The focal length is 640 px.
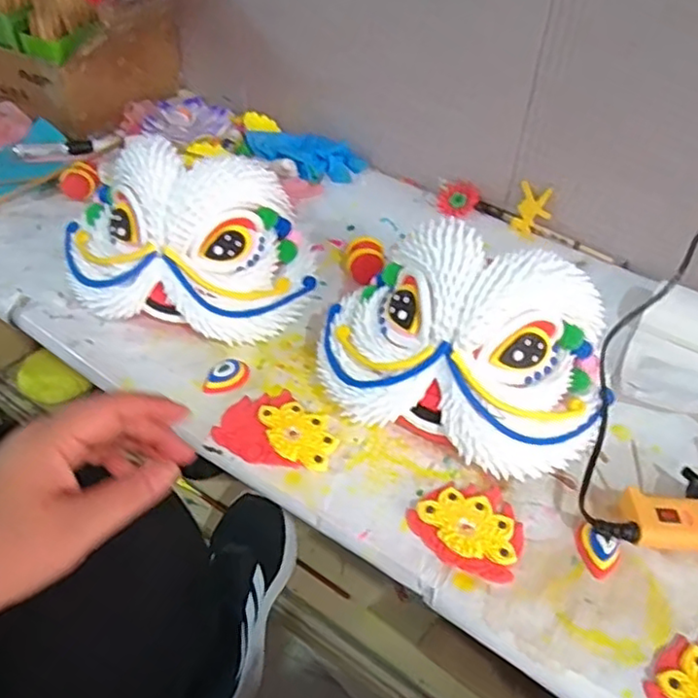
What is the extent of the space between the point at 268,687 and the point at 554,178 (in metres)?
0.752

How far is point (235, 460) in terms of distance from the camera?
1.633 ft

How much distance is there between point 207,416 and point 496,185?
42.9 cm

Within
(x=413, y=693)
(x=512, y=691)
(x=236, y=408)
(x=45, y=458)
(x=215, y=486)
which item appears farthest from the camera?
(x=215, y=486)

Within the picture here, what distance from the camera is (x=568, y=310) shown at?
47.1cm

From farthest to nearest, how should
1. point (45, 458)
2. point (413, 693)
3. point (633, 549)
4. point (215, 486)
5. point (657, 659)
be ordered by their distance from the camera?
1. point (215, 486)
2. point (413, 693)
3. point (633, 549)
4. point (657, 659)
5. point (45, 458)

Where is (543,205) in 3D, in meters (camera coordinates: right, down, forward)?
(0.214, -0.157, 0.704)

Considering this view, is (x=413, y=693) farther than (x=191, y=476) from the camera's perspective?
No

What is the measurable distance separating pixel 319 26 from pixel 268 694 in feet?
2.922

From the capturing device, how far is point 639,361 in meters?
0.584

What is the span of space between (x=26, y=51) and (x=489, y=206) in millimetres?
582

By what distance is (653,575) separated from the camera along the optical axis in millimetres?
438

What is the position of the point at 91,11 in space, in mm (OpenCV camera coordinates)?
(-315, -413, 786)

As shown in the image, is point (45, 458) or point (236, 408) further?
point (236, 408)

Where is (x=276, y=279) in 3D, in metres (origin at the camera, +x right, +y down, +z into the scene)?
(-0.066, -0.063, 0.587)

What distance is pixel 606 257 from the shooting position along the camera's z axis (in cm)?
69.5

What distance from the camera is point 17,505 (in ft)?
0.938

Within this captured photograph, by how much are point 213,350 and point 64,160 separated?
1.336 feet

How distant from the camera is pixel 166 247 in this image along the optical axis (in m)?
0.548

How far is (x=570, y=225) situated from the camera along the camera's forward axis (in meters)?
0.704

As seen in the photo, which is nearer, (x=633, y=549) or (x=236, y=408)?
(x=633, y=549)

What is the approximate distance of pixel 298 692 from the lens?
0.881 metres

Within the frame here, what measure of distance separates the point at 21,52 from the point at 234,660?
748mm
